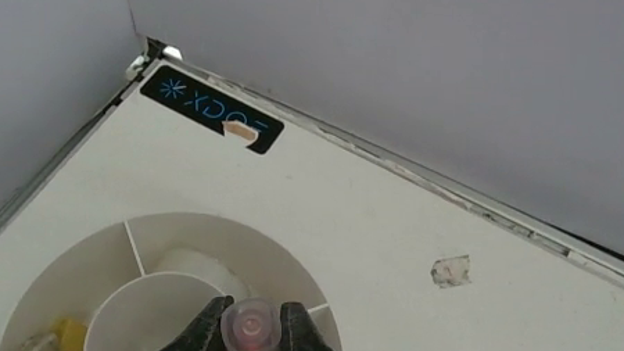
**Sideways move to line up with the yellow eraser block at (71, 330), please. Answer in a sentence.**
To be in line with the yellow eraser block at (71, 330), the fingertips should slide 94 mm left.

